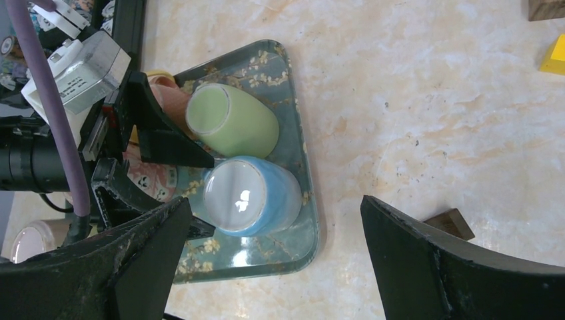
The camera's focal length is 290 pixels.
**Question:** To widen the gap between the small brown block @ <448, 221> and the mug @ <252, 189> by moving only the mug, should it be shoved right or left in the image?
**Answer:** Left

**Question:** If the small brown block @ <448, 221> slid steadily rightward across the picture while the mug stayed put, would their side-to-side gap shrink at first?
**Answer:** No

